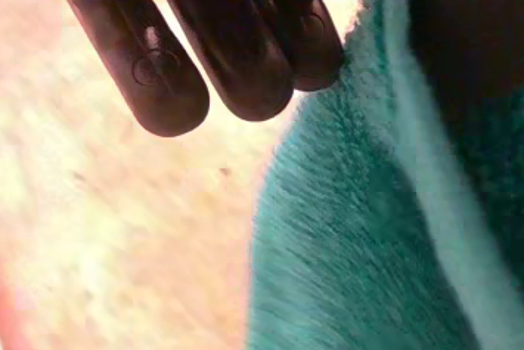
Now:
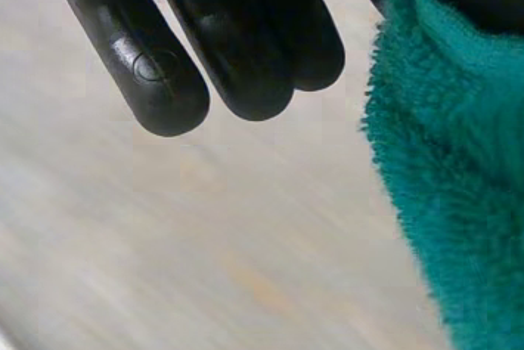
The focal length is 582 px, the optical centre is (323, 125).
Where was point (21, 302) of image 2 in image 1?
[8, 254]
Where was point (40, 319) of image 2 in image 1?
[19, 277]
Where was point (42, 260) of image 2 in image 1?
[41, 222]
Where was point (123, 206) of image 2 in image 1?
[134, 199]
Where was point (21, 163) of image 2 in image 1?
[58, 126]
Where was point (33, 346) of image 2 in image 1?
[2, 300]
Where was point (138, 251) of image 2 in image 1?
[131, 246]
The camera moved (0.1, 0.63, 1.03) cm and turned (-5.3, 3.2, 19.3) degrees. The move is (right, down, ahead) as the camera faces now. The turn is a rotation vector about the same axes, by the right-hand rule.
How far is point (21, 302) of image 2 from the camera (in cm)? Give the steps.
In image 1: (8, 254)
Lens distortion: small
Without the rotation = (8, 254) rotated by (5.3, -3.2, -19.3) degrees = (26, 304)
Parallax in x = 26 - 21 = 5 px, too small to triangulate
Depth: about 62.7 cm
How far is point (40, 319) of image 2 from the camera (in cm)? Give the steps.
In image 1: (19, 277)
Lens distortion: small
Without the rotation = (19, 277) rotated by (5.3, -3.2, -19.3) degrees = (45, 322)
Parallax in x = 45 - 40 = 5 px, too small to triangulate
Depth: about 61.7 cm
